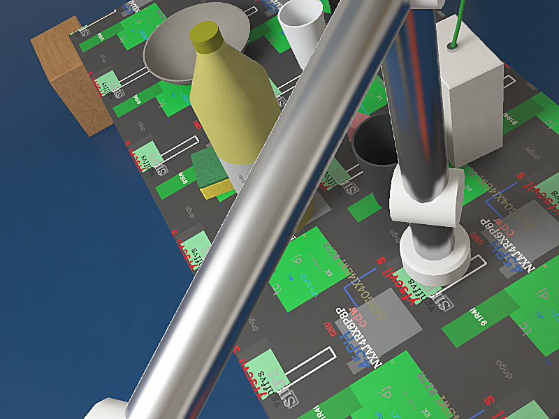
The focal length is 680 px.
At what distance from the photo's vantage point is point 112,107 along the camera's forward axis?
1.115m

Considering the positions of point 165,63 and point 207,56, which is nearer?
point 207,56

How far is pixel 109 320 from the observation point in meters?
1.933

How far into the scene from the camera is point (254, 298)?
0.452 metres

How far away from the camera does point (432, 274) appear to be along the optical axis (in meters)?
0.761

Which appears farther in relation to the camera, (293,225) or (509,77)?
(509,77)

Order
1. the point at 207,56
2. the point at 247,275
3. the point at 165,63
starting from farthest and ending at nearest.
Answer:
1. the point at 165,63
2. the point at 207,56
3. the point at 247,275

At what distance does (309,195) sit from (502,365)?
0.379 m

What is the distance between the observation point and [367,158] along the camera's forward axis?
0.842m

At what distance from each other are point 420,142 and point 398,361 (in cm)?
27.0

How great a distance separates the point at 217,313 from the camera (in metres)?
0.440

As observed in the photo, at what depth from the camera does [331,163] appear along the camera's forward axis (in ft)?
3.052

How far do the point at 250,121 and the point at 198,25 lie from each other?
0.110m

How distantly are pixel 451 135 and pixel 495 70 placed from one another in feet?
0.312

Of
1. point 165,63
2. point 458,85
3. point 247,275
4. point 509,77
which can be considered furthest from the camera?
point 165,63

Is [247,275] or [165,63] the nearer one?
[247,275]

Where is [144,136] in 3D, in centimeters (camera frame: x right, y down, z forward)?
(-21.1, -11.4, 105.6)

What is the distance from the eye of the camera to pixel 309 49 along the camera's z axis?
999 millimetres

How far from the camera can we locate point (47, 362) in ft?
6.250

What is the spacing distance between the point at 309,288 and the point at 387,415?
183 mm

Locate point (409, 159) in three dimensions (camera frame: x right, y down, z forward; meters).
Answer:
(0.120, -0.046, 0.626)

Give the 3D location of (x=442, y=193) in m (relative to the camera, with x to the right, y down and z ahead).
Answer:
(0.161, -0.016, 0.669)

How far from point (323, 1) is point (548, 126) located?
0.422m
